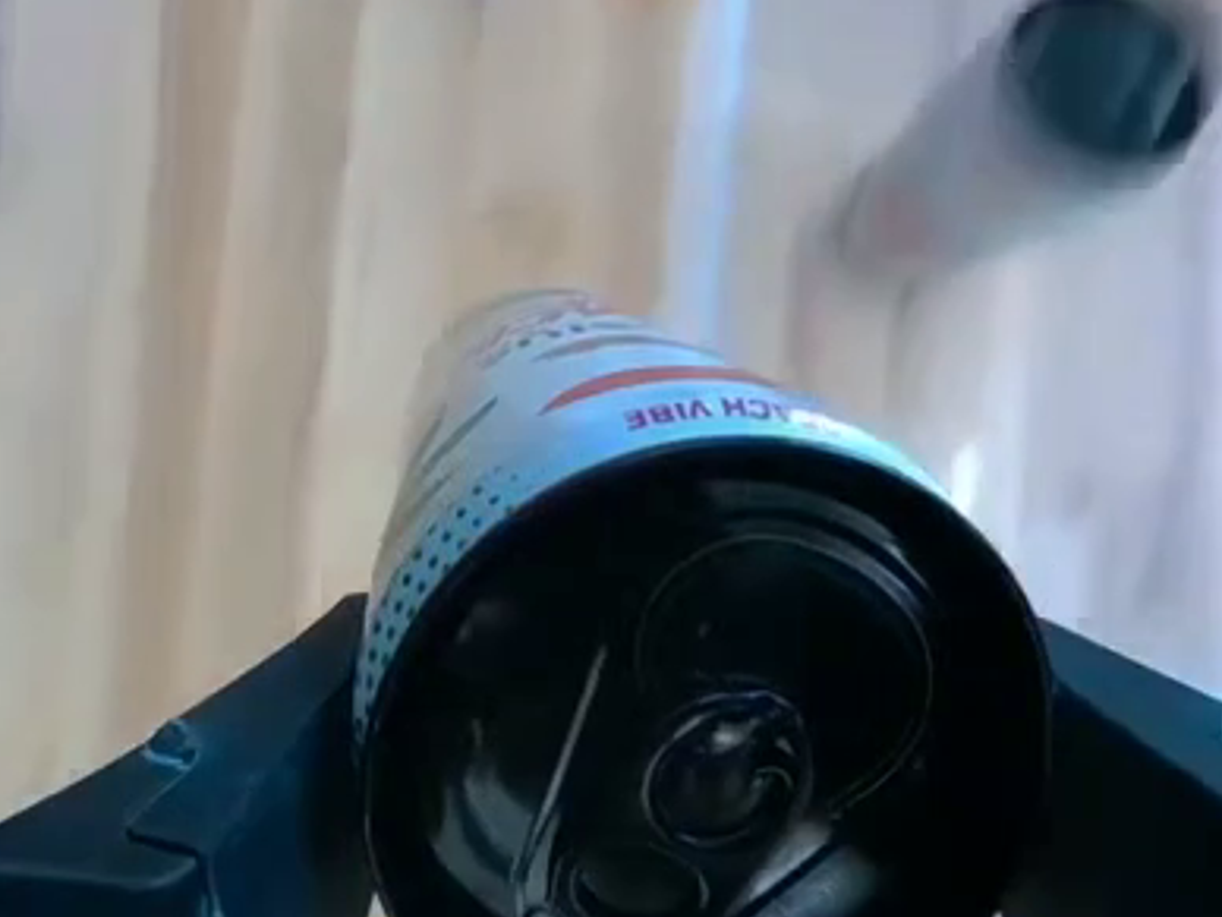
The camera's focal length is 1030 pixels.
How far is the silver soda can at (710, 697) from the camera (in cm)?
8.4
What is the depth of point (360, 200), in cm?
39.6
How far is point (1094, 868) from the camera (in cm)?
7.7
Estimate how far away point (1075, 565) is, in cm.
40.9
